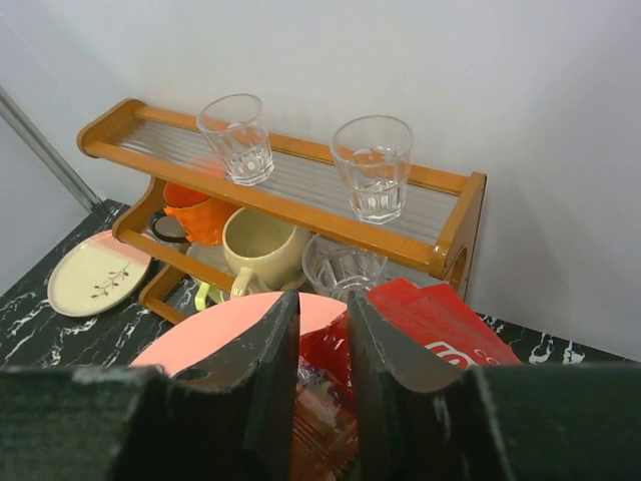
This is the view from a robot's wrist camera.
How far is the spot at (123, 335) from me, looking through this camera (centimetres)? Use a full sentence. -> The spot at (123, 335) lies at roughly 66.5 cm from the camera.
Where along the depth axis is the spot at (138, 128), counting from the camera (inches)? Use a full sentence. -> Seen from the camera, the spot at (138, 128) lies at a depth of 20.8 in.
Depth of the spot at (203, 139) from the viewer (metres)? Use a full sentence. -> Measured from the camera, the spot at (203, 139) is 0.478 m away.
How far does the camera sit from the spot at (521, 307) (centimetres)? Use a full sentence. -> The estimated depth of the spot at (521, 307) from the camera is 52.5 cm.
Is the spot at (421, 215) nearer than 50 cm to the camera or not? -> yes
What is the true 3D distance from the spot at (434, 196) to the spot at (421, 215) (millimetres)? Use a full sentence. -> Measured in 3D, the distance from the spot at (434, 196) to the spot at (421, 215) is 26 mm.
